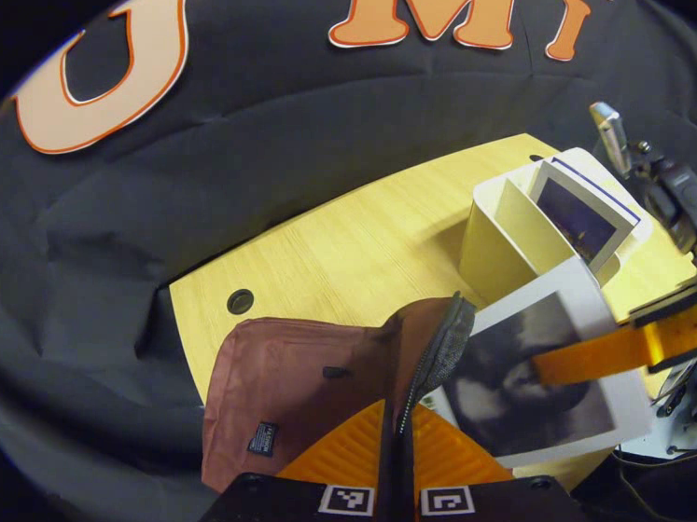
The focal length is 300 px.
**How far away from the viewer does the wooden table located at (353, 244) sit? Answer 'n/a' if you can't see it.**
52.0cm

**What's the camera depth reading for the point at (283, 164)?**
44.1cm

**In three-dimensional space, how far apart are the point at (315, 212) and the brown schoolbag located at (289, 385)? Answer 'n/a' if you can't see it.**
38.0cm

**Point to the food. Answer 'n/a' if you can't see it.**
n/a

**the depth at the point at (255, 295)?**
48.1cm

